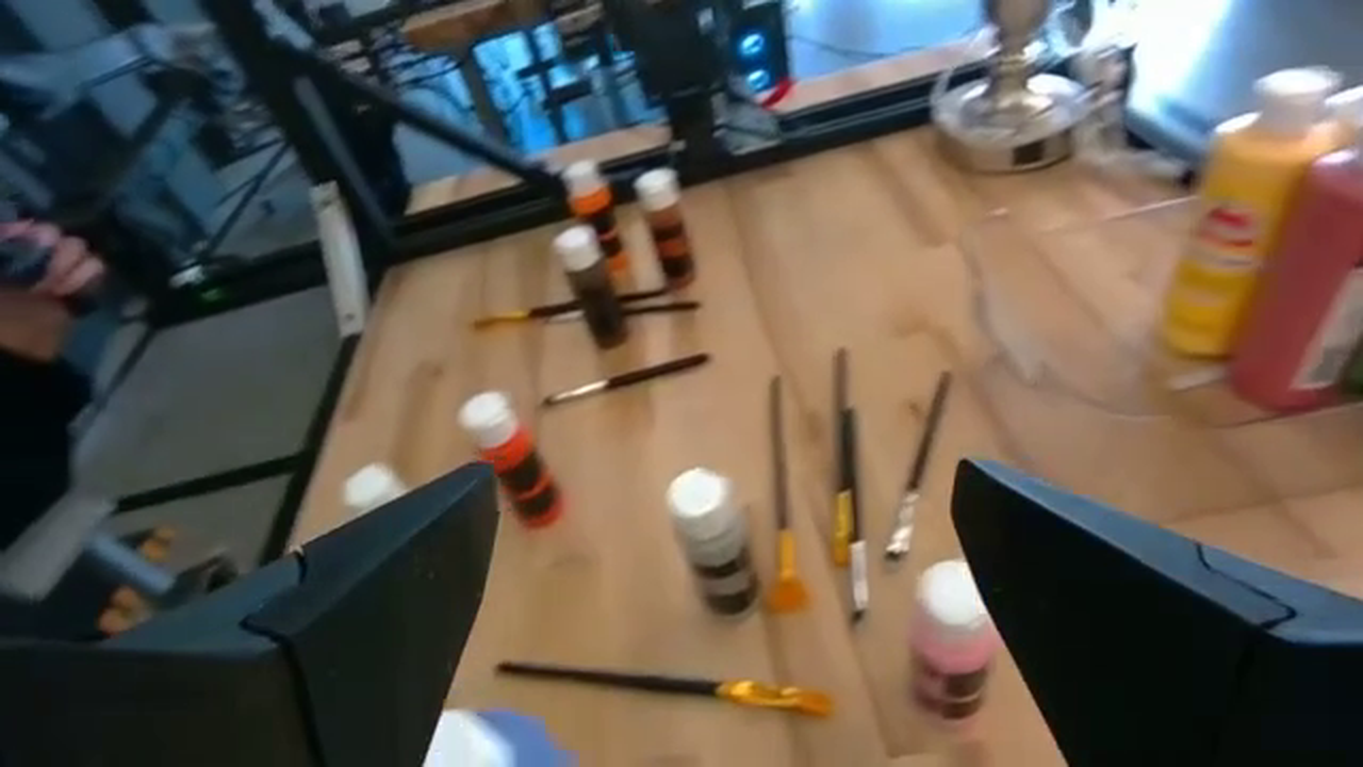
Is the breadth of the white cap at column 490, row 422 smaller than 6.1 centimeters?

yes

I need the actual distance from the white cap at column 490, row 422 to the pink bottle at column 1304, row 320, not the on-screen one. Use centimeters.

around 42.9 centimeters

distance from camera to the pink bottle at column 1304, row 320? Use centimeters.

around 34.6 centimeters

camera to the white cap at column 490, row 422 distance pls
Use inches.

around 15.5 inches

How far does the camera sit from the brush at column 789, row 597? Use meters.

around 0.375 meters

